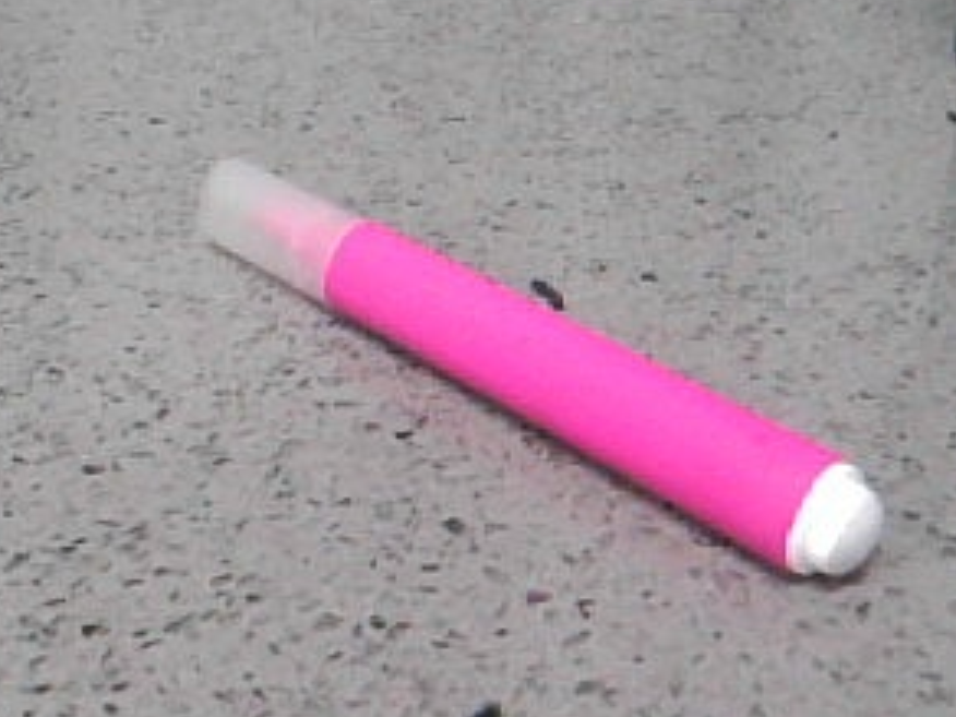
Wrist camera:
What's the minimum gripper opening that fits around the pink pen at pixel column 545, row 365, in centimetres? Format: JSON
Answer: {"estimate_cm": 1.6}
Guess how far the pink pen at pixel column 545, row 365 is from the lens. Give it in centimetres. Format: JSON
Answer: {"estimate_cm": 22.7}
